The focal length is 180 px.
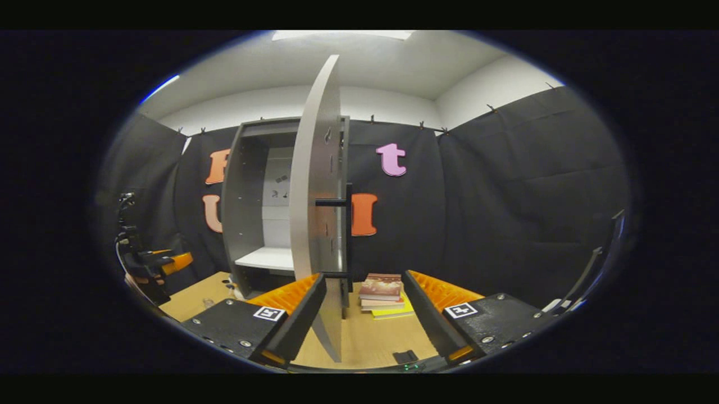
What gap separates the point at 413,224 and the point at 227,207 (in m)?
1.018

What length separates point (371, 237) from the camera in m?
1.118

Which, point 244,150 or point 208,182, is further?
point 208,182

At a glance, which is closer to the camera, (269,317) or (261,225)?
(269,317)

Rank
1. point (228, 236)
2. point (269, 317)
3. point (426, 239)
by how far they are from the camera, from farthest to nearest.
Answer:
point (426, 239)
point (228, 236)
point (269, 317)

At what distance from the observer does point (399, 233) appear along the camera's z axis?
1.117 m

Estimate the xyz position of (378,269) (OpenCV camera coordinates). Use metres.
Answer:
(0.123, 0.478, 1.122)

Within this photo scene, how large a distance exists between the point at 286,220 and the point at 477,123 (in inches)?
49.55

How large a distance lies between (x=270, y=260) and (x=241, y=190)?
329 mm

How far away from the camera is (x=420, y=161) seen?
1126 mm

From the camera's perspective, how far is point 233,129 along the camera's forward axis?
0.935 meters

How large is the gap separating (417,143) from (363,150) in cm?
38.8

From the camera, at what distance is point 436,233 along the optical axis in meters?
1.107

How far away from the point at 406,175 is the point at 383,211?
31.1 centimetres

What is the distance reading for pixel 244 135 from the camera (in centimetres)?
53.1

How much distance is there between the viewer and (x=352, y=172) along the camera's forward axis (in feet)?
3.630

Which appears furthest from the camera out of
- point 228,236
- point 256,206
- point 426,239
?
point 426,239

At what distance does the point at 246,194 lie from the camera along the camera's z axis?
0.629 metres

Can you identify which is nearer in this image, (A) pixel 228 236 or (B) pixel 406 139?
(A) pixel 228 236

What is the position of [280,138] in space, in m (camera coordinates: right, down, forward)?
(-0.341, -0.328, 0.657)

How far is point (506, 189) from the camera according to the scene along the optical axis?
26.54 inches

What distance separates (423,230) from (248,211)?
1012mm

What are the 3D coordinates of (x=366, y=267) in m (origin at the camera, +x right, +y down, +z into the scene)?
(0.040, 0.453, 1.110)
